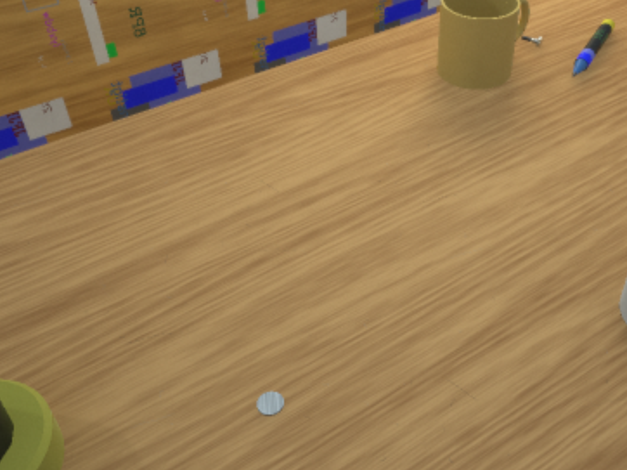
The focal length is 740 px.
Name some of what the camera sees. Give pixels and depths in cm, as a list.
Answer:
- mug (478,40): 77.4 cm
- marker (593,47): 84.0 cm

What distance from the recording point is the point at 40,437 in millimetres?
483

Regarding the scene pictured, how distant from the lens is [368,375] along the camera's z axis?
21.30 inches

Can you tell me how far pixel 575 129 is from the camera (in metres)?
0.750

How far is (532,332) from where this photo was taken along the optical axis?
0.559 m

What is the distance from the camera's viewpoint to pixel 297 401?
53.0 cm

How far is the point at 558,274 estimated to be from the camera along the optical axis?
600 mm
